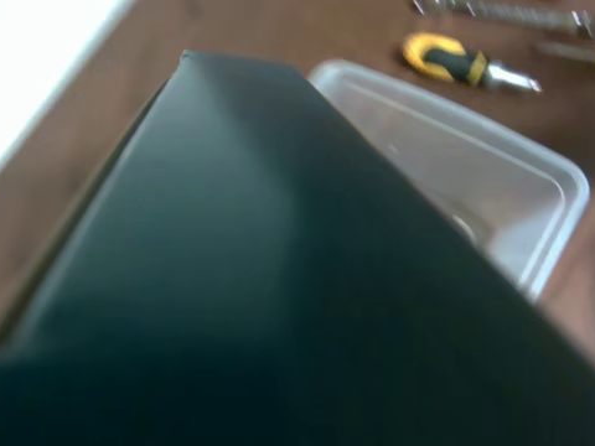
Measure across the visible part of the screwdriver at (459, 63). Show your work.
Physical size: about 13.1 cm
Edges: (403, 45), (541, 90)
Size in the image = sqrt((541 - 403)^2 + (90 - 45)^2) = 145 px
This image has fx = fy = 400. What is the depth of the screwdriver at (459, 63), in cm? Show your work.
Depth = focal length * physical size / size in the image = 400 * 13.1 / 145 = 36.1 cm
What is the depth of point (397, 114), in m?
0.278
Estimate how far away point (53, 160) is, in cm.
42.6
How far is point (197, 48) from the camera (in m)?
0.442
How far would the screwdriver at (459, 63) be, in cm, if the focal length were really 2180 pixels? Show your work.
Depth = focal length * physical size / size in the image = 2180 * 13.1 / 145 = 197.0 cm
